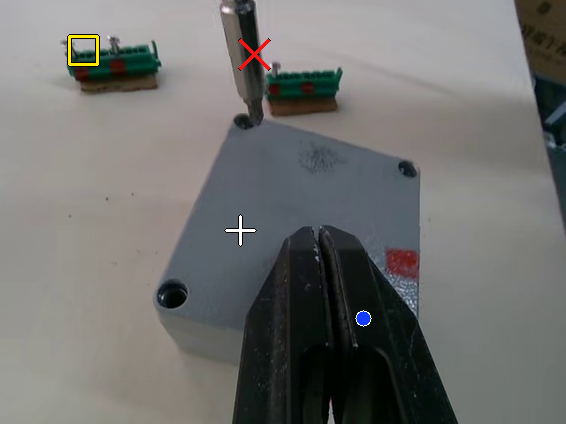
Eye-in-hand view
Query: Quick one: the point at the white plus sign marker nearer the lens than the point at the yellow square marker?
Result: Yes.
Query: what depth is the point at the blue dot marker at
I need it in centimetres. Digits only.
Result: 6.1
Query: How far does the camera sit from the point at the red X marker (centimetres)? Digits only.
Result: 9.6
